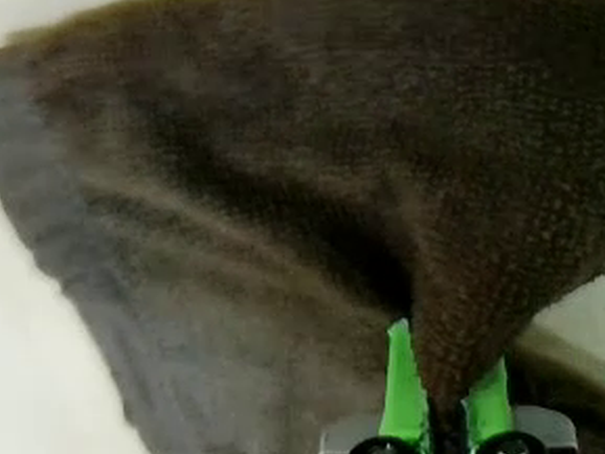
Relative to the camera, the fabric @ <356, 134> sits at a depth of 5 inches.
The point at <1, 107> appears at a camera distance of 6 inches.
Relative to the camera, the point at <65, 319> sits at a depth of 8 inches.
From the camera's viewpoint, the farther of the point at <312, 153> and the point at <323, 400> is the point at <323, 400>.
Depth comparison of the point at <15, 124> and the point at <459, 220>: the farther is the point at <15, 124>.
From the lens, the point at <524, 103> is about 5 inches away.
